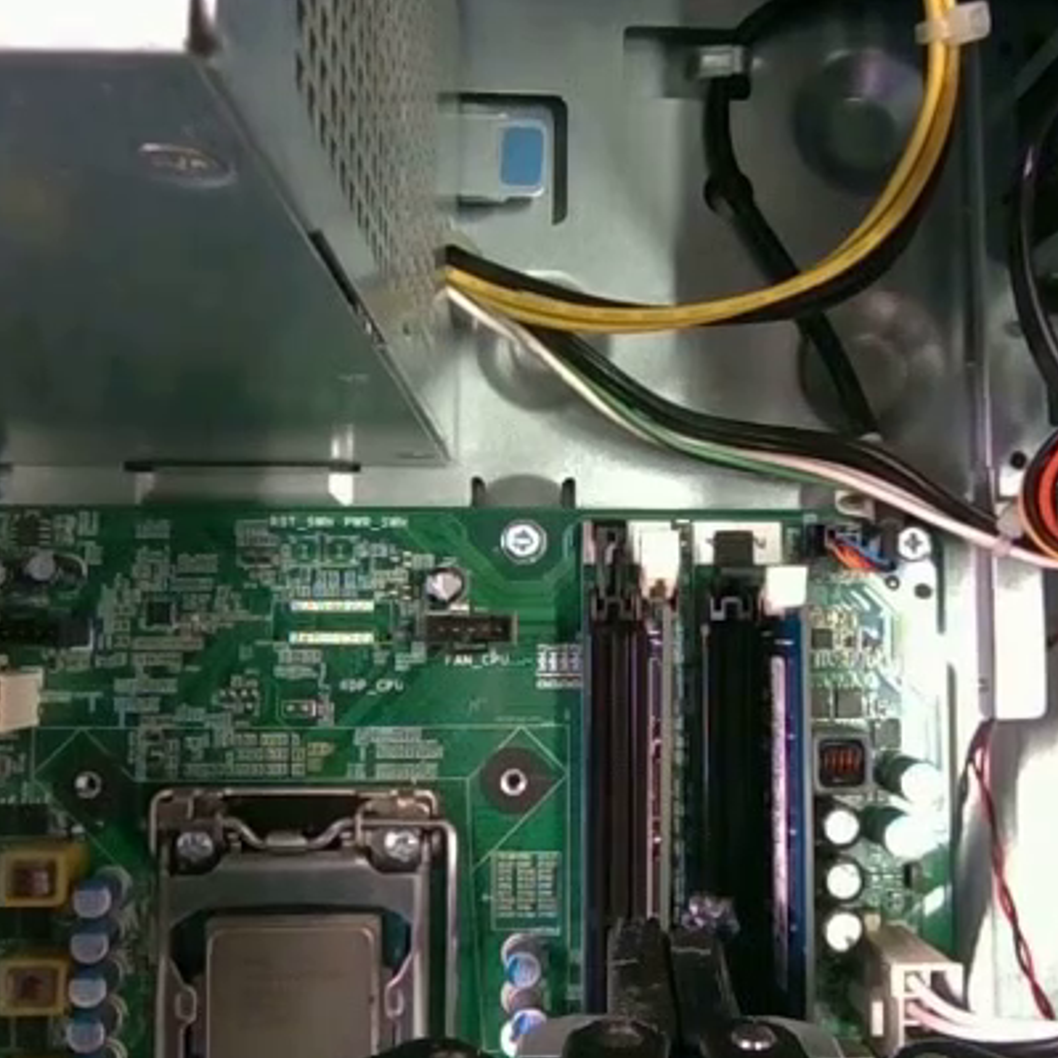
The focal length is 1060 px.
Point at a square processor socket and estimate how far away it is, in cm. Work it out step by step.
Position in the image: (290, 977)
Edges: (205, 1012), (380, 1012)
Apparent span = 380 − 205 = 175 px
Actual span ≈ 3.0 cm
Depth = focal length × actual span / apparent span = 1060 × 3.0 / 175 = 18.2 cm
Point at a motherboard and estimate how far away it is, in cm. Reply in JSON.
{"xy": [165, 810], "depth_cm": 18.4}
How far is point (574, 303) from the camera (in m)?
0.17
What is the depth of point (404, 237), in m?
0.13
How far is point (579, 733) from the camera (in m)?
0.19
